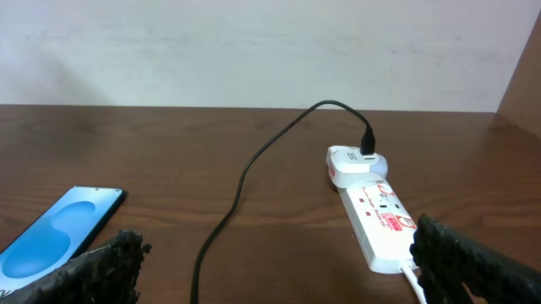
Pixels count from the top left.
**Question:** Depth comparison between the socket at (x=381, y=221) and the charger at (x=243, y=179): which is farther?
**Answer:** In terms of distance to the camera, between the socket at (x=381, y=221) and the charger at (x=243, y=179) the larger belongs to the charger.

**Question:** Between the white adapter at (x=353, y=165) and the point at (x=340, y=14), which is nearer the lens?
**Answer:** For the point at (x=340, y=14) versus the white adapter at (x=353, y=165), closer to the camera is the white adapter at (x=353, y=165).

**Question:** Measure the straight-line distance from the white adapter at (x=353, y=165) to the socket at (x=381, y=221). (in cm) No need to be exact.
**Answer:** The straight-line distance between the white adapter at (x=353, y=165) and the socket at (x=381, y=221) is 7cm.

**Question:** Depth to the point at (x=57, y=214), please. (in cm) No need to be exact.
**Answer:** The point at (x=57, y=214) has a depth from the camera of 31cm.

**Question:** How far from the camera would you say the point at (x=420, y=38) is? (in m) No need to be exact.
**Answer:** The estimated depth of the point at (x=420, y=38) from the camera is 0.55m.

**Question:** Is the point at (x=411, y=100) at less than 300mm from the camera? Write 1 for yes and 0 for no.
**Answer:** 0

